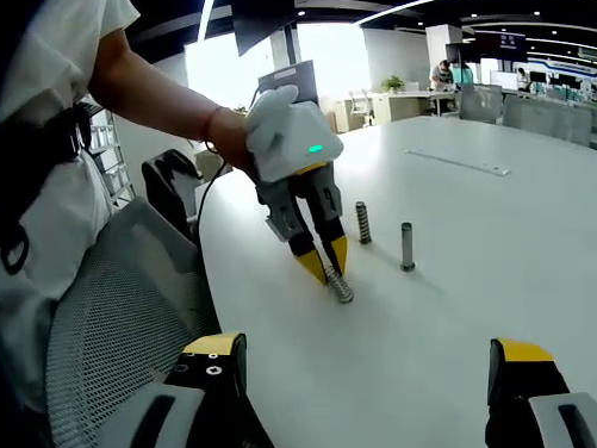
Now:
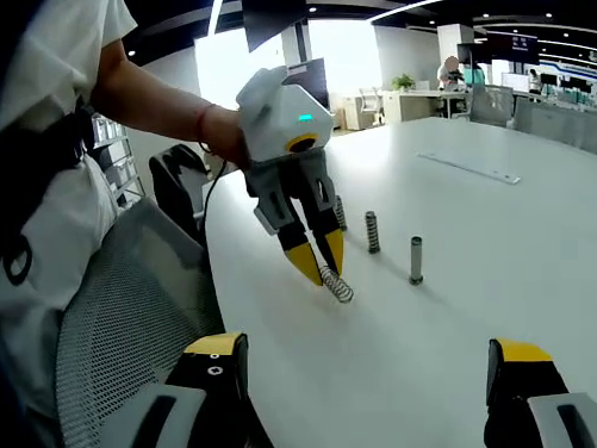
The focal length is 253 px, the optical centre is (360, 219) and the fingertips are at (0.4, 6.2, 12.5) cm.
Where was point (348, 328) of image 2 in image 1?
[348, 324]
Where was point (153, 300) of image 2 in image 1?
[146, 298]
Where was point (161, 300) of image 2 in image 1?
[154, 299]
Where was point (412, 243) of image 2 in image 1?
[403, 229]
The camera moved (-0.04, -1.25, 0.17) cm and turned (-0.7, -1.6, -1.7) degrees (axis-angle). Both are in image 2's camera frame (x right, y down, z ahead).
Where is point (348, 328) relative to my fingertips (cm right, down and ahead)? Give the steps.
In image 1: (348, 324)
Lens distortion: small
With the camera's turn undone = (348, 324) rotated by (0.7, 1.6, 1.7) degrees = (352, 320)
Parallax in y = 320 - 328 = -8 px, too small to triangulate
Depth by eye ≈ 23.6 cm
Right of the camera ≈ -1.2 cm
Down from the camera ≈ 10.8 cm
Offset = (right, down, depth) - fingertips = (-1.2, 10.8, 23.6) - (0.4, 6.2, 12.5) = (-1.6, 4.6, 11.1) cm
Would the fingertips close on that exact spot? no
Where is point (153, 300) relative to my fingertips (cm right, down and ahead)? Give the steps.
In image 1: (146, 298)
Lens distortion: too large to triangulate
Depth by eye ≈ 21.0 cm
Right of the camera ≈ -24.2 cm
Down from the camera ≈ 9.5 cm
Offset = (right, down, depth) - fingertips = (-24.2, 9.5, 21.0) - (0.4, 6.2, 12.5) = (-24.6, 3.3, 8.5) cm
Would the fingertips close on that exact spot? no
